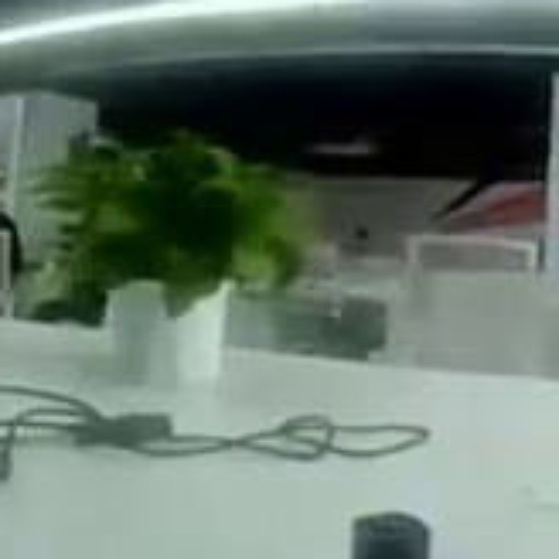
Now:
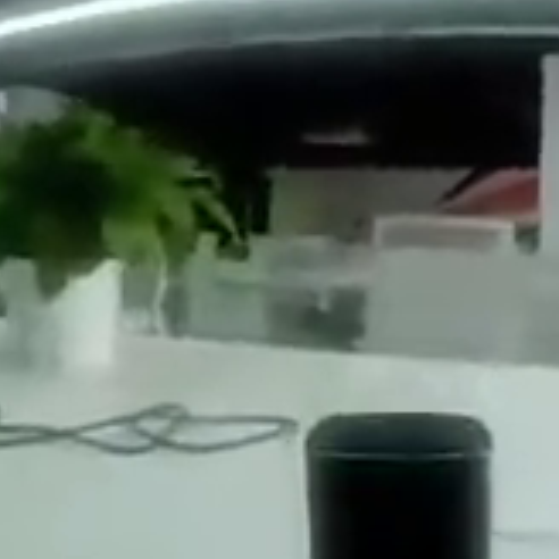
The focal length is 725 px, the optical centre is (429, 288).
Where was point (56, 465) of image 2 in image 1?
[242, 472]
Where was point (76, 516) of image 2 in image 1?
[295, 509]
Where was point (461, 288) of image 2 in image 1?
[502, 307]
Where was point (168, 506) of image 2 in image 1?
[362, 499]
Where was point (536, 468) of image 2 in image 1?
out of view
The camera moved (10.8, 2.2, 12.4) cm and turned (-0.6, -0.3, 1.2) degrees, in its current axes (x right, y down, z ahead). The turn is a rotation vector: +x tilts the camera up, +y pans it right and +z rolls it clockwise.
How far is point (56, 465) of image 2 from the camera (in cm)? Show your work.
Same point in image 1: (242, 472)
Lens distortion: too large to triangulate
Depth by eye ≈ 43.3 cm
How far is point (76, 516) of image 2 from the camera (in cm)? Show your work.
Same point in image 1: (295, 509)
Lens distortion: too large to triangulate
Depth by eye ≈ 35.0 cm
